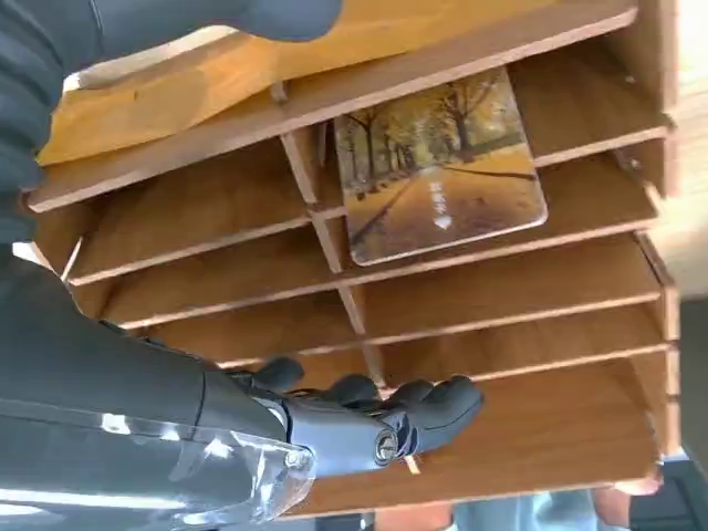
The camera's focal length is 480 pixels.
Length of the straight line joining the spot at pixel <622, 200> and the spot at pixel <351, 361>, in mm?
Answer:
121 mm
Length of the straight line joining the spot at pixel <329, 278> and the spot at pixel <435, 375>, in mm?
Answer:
56 mm
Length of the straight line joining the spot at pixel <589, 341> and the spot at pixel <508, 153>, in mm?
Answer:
75 mm
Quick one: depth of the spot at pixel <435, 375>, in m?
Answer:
0.177 m
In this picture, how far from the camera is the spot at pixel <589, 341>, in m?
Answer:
0.165 m
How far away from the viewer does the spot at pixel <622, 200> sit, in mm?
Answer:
149 mm
